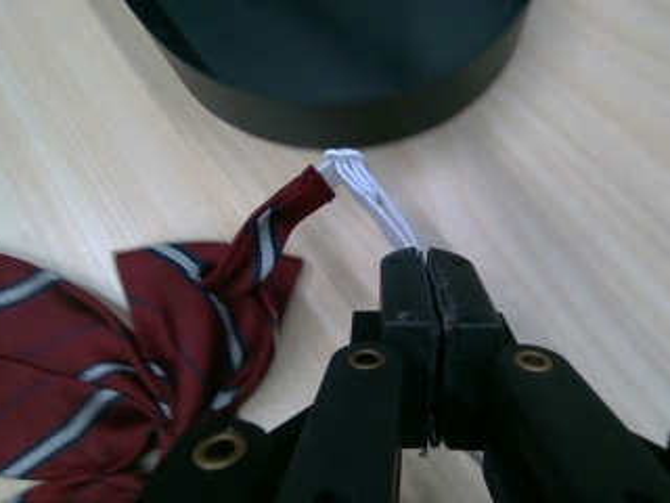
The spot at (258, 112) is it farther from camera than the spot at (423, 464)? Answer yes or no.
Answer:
yes
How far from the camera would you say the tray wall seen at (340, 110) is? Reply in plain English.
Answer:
Seen from the camera, the tray wall seen at (340, 110) lies at a depth of 14.2 centimeters.
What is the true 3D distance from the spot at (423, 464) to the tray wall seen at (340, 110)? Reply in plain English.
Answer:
The segment joining the spot at (423, 464) and the tray wall seen at (340, 110) has a length of 11.0 centimeters.
